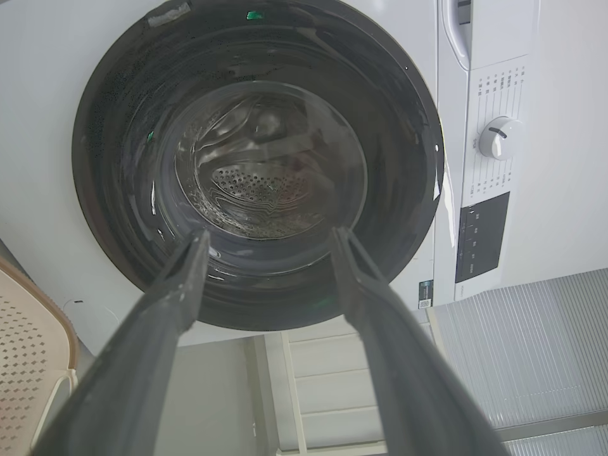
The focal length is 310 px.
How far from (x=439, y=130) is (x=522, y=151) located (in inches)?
7.38

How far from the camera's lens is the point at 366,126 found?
39.8cm

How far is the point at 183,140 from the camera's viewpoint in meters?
0.438

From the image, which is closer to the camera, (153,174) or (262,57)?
(262,57)

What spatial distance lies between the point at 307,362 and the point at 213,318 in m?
1.584

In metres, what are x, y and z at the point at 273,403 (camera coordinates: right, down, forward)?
(-0.190, 1.079, 1.915)

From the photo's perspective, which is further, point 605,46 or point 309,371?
point 309,371

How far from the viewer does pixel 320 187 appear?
493mm

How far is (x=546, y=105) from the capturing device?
0.463m

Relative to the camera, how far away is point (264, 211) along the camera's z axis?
522 mm

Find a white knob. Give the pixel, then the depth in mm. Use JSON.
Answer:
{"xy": [495, 136], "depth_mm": 436}

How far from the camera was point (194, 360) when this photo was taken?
1.119 m

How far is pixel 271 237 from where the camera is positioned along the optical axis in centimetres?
54.4

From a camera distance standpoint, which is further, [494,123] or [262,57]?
[494,123]

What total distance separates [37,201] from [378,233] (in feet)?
1.705

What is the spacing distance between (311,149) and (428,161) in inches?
6.31

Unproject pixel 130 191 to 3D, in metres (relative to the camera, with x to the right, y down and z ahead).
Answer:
(-0.243, -0.051, 0.412)

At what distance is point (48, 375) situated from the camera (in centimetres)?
42.2
